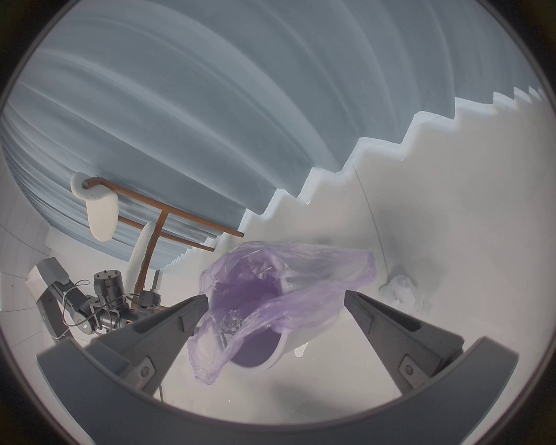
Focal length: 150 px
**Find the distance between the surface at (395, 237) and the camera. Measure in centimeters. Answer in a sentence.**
I'd say 30 centimeters.

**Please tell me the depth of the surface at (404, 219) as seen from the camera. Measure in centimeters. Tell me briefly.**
Depth: 29 centimeters.

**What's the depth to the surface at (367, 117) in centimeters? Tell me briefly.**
Depth: 32 centimeters.

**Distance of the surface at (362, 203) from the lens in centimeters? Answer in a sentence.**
The camera is 39 centimeters from the surface at (362, 203).

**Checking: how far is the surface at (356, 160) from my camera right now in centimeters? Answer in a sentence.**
I'd estimate 45 centimeters.

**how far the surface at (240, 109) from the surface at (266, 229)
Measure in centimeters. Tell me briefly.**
Best guess: 46 centimeters.

